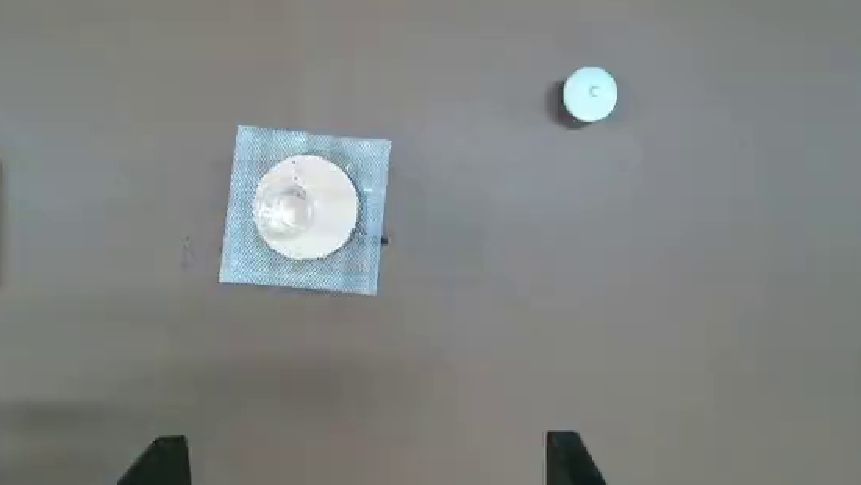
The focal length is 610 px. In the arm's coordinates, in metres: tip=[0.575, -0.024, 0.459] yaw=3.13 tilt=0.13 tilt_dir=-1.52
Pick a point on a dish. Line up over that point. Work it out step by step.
Dish: pixel (305, 208)
Going straight down, the gripper lands at: (404, 283)
Offset right in the picture ≈ -0.075 m
Offset up in the picture ≈ 0.071 m
Picture right, in the arm's axes = (cos(yaw), sin(yaw)) = (cos(3.13), sin(3.13)) = (-1.000, 0.012)
Picture up, in the arm's axes = (-sin(yaw), cos(yaw)) = (-0.012, -1.000)
Move = offset right × picture right + offset up × picture up = -0.075 × (-1.000, 0.012) + 0.071 × (-0.012, -1.000) = (0.074, -0.072) m
New position = tip + move = (0.575, -0.024) + (0.074, -0.072) = (0.649, -0.096) m
Distance to move = √(0.074² + (-0.072)²) = 0.103 m
Lined up before moving (within 0.02 m)? 0.103 ≥ 0.02, so no
